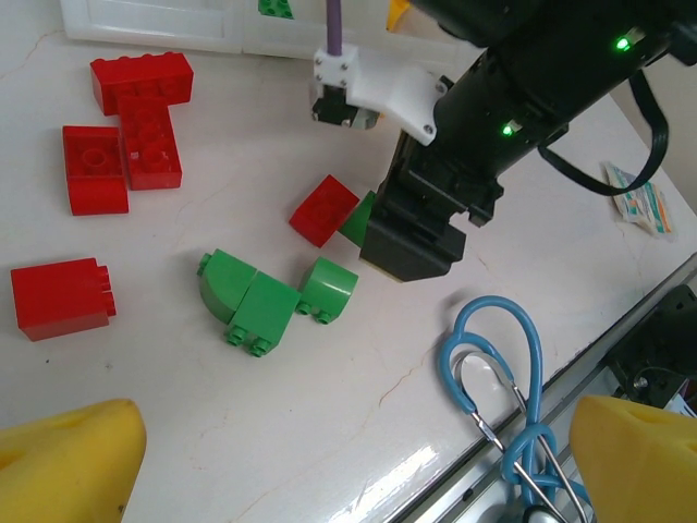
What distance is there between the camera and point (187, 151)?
1.037ft

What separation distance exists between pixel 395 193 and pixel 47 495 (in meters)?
0.205

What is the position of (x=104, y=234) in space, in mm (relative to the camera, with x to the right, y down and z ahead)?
(-156, -17, 270)

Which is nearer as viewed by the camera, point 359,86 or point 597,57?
point 597,57

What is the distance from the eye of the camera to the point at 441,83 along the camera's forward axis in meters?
0.251

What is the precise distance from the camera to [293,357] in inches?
11.48

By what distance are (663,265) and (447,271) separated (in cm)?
43.3

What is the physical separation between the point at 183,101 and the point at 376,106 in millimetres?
179

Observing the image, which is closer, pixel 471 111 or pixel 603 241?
pixel 471 111

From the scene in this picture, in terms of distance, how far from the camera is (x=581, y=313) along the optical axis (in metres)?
0.432

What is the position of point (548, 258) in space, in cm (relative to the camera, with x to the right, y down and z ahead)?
(20.7, -0.2, 44.2)

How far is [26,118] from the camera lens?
278mm

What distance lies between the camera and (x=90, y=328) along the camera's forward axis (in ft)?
0.811

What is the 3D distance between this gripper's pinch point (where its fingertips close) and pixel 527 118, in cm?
17.0

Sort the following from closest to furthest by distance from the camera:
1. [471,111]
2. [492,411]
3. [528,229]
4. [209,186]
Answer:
[471,111] < [209,186] < [492,411] < [528,229]

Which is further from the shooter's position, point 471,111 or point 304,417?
point 304,417

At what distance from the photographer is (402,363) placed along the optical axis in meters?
0.325

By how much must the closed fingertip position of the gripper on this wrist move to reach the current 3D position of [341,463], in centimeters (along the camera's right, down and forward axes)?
(-0.7, 9.8, 18.5)

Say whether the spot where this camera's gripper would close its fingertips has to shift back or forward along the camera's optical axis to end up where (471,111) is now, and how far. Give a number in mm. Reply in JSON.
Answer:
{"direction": "forward", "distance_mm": 119}

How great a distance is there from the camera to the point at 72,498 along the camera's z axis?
7.2 cm

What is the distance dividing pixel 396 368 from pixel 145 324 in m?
0.177

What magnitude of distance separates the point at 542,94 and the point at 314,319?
20.0 cm

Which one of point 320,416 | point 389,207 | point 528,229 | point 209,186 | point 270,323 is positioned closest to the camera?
point 389,207

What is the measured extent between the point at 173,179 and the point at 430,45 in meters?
0.283

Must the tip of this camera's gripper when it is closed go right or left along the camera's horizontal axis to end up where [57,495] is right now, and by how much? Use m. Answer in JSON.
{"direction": "left", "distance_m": 0.049}

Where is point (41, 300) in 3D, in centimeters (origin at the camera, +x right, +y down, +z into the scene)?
(-15.7, 2.0, 21.7)

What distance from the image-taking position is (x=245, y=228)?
0.312m
